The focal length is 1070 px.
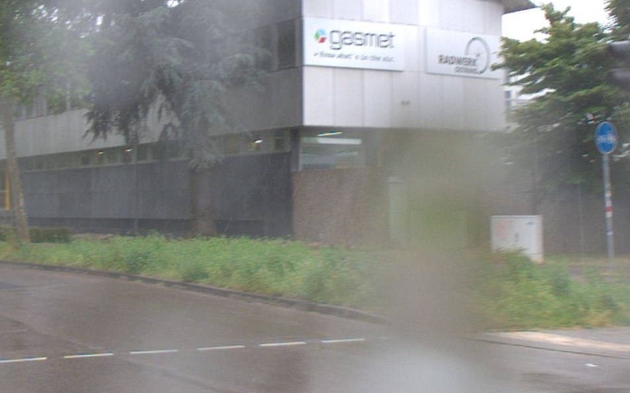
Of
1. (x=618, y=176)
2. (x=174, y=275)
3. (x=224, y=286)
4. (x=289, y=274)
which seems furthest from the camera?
(x=618, y=176)

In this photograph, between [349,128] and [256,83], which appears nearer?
[256,83]

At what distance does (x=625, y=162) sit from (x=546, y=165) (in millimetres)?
1955

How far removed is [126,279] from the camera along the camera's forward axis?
66.8 ft

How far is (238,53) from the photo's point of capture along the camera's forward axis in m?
33.5

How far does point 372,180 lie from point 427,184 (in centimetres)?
169

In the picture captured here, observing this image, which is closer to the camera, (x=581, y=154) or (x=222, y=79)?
(x=581, y=154)

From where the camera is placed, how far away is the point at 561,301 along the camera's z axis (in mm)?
13372

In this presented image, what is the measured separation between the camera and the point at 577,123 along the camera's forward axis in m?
25.3

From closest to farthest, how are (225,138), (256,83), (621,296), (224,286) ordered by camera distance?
(621,296) < (224,286) < (256,83) < (225,138)

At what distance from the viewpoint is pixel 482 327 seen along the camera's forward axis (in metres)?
12.5

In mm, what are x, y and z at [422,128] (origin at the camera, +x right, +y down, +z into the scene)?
(3785, -2306, 37669)

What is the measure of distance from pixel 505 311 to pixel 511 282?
118 centimetres

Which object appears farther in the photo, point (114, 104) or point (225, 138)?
point (225, 138)

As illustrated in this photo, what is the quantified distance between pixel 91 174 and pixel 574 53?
2936 cm

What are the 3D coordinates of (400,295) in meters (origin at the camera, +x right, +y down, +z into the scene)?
(1.13, 1.25, 14.23)

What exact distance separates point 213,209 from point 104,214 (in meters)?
14.5

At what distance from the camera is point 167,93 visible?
107 ft

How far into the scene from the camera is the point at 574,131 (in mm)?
26235

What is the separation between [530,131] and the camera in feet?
89.9

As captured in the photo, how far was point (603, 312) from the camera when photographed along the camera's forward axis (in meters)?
13.2

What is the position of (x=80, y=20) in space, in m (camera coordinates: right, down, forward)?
(-7.36, -5.27, 33.32)

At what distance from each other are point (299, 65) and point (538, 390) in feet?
89.3
